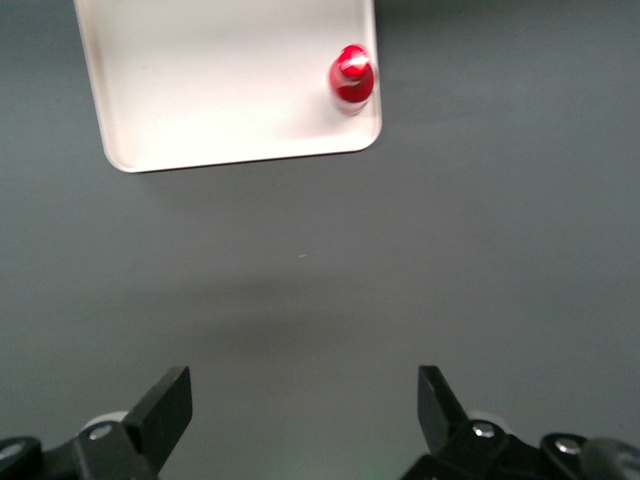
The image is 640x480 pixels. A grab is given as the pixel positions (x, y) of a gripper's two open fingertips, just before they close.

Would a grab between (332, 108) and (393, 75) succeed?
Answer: No

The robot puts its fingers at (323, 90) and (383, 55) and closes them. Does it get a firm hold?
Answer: Yes

